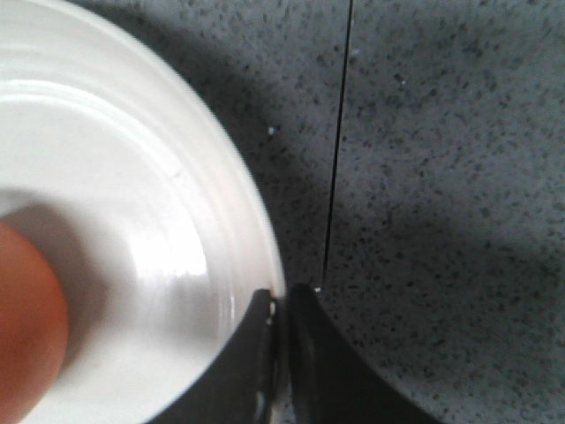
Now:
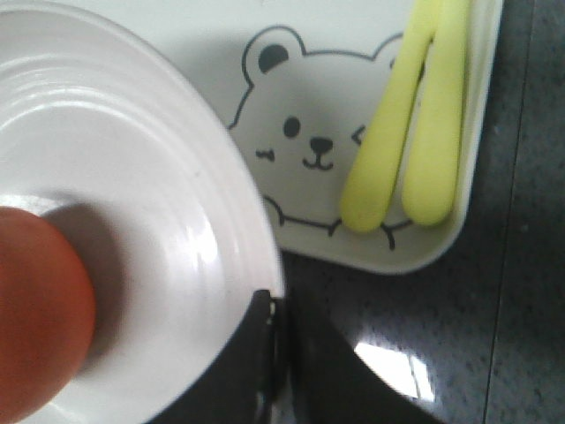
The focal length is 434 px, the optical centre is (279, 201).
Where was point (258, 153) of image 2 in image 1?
out of view
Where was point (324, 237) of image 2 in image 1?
out of view
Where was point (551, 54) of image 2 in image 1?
out of view
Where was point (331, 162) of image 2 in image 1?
out of view
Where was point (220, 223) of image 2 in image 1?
moved
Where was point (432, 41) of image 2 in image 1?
out of view
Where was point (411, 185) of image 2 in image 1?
out of view
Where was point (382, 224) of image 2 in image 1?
out of view
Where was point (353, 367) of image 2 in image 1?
on the gripper
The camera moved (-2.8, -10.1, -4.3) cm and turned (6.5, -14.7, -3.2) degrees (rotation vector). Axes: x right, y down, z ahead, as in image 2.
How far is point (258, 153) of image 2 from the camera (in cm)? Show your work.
In image 1: out of view, so can't triangulate
Depth: about 23.2 cm
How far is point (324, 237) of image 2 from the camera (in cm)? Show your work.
In image 1: out of view, so can't triangulate
Depth: about 21.2 cm
